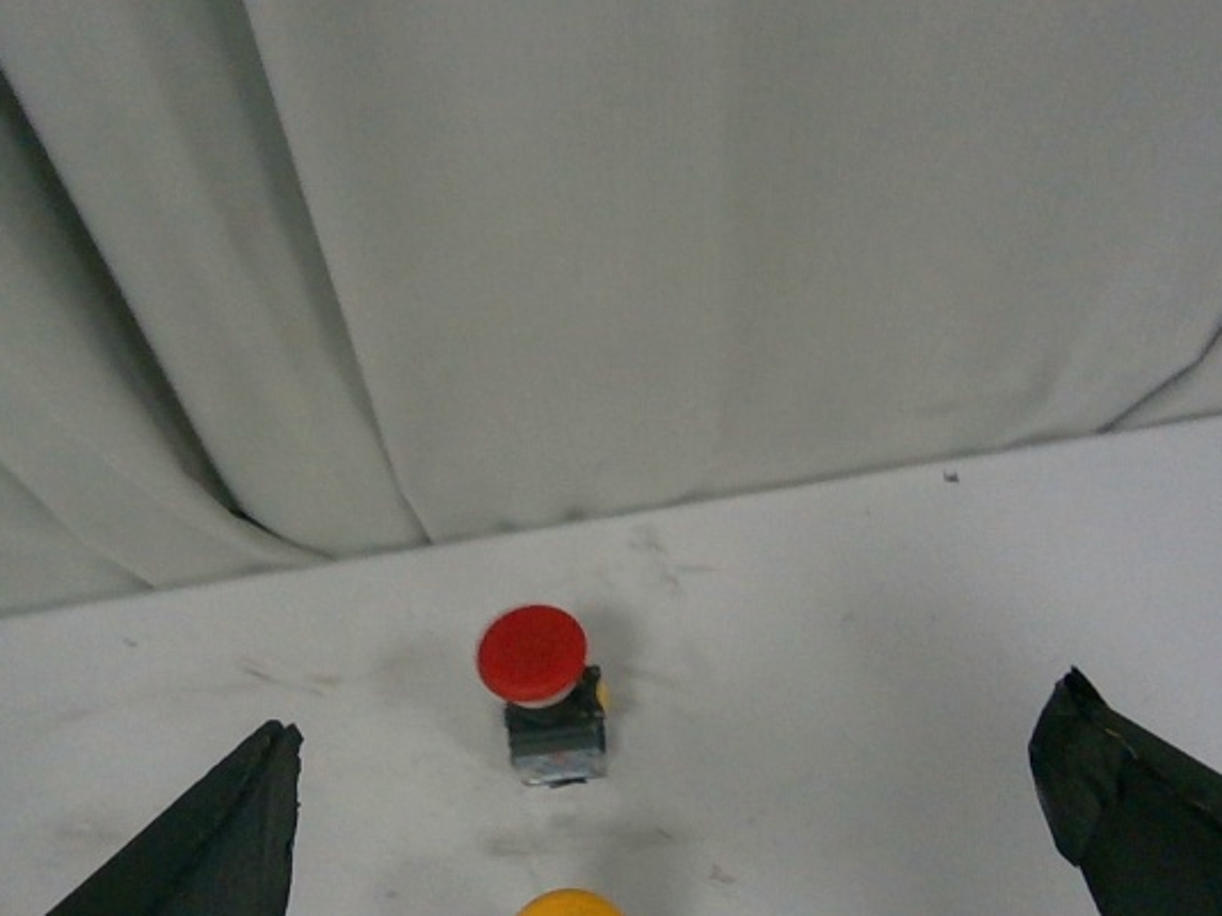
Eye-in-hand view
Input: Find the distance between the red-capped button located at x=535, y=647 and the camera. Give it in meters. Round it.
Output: Depth: 0.32 meters.
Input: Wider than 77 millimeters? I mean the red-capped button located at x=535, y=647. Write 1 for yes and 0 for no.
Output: 0
